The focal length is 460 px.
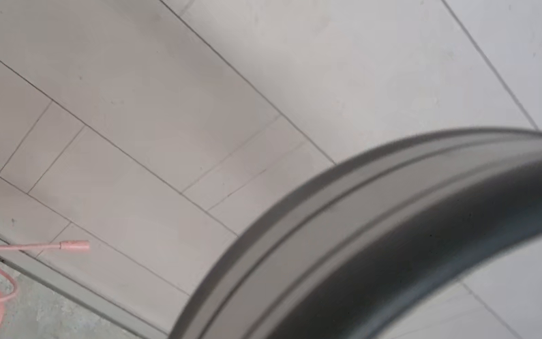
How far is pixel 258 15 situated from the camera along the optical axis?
36.7cm

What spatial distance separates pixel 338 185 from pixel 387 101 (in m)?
0.359

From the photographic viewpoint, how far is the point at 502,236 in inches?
2.49

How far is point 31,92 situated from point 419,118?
33.8 cm

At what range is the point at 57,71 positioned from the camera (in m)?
0.374

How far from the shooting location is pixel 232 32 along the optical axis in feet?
1.223

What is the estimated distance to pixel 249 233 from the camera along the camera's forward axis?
0.084 metres

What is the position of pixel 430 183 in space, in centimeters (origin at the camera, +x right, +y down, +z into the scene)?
(2.0, 0.2, 7.2)

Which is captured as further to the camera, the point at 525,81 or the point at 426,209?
the point at 525,81

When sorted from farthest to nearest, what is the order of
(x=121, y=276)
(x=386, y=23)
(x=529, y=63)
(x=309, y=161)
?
1. (x=121, y=276)
2. (x=309, y=161)
3. (x=529, y=63)
4. (x=386, y=23)

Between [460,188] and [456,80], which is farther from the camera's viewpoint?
[456,80]

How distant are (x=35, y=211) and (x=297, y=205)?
48.0 cm

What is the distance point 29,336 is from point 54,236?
11.5 centimetres

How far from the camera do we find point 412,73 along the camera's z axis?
41.2 cm

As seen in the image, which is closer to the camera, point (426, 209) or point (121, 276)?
point (426, 209)

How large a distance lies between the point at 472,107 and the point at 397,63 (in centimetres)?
7.7

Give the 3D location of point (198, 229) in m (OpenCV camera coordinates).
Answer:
(-0.084, 0.065, 0.517)

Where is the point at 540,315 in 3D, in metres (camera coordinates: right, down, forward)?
(0.298, 0.163, 0.635)

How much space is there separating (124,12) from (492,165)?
1.094 feet

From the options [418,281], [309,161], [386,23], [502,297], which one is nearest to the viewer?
[418,281]

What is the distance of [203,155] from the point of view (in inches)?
17.64

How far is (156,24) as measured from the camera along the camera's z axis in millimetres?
360

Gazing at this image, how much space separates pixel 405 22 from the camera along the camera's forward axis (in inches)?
15.15
